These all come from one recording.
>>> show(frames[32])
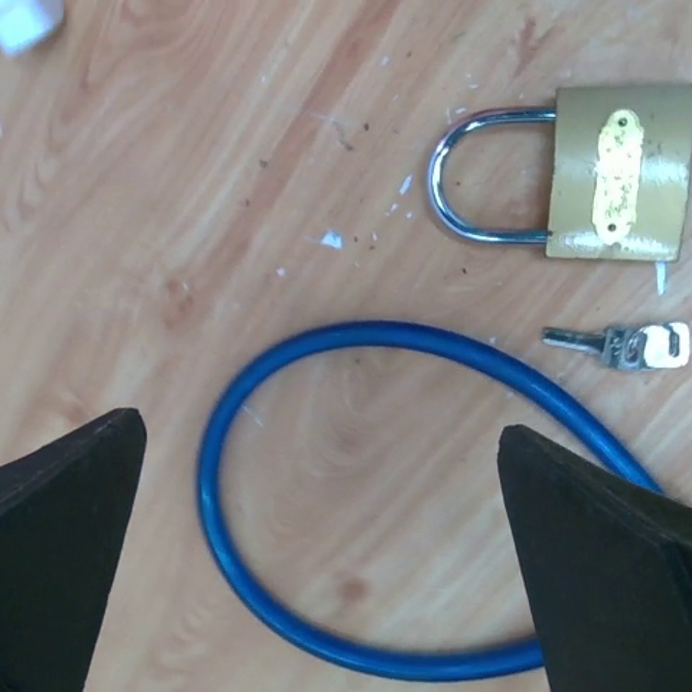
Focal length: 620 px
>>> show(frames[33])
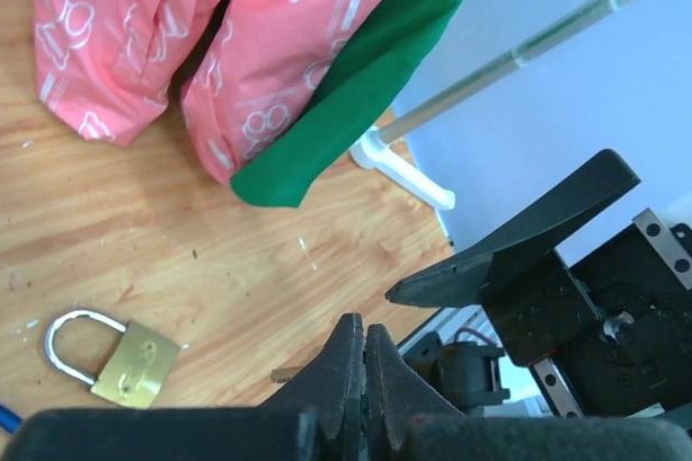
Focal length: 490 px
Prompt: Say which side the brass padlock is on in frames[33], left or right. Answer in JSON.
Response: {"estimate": "left"}

